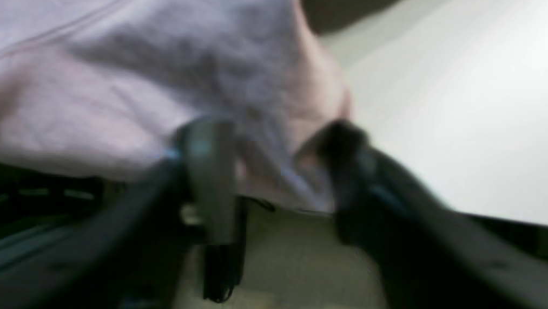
> How far is the surface at (162, 20) from where the picture was taken? A rough figure will do. Spell it out.
Eleven centimetres.
> Is the surface at (76, 70) at less than 20 centimetres from the camera? True or false?
True.
> Would you say the t-shirt at (124, 65) lies more than 20 centimetres from where the camera is? True or false?
False.
